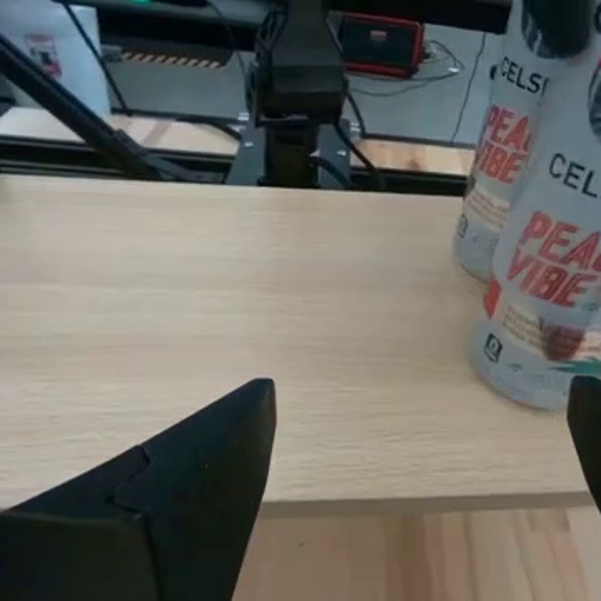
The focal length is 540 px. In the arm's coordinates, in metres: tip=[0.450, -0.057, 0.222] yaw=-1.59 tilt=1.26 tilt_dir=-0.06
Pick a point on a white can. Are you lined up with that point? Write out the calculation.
White can: at (521, 75)
Going straight down, the gripper lands at: (381, 572)
Gap right in the picture ≈ 0.040 m
Gap up in the picture ≈ 0.139 m
Picture right, in the arm's axes = (cos(yaw), sin(yaw)) = (cos(-1.59), sin(-1.59)) = (-0.019, -1.000)
Picture up, in the arm's axes = (-sin(yaw), cos(yaw)) = (1.000, -0.019)
Move = gap right * picture right + gap up * picture up = 0.040 * (-0.019, -1.000) + 0.139 * (1.000, -0.019) = (0.138, -0.043) m
Goal = tip + move = (0.450, -0.057) + (0.138, -0.043) = (0.588, -0.100) m
Length of the move = sqrt(0.138^2 + (-0.043)^2) = 0.145 m
Lined up (within 0.02 m)? 0.145 >= 0.02, so no
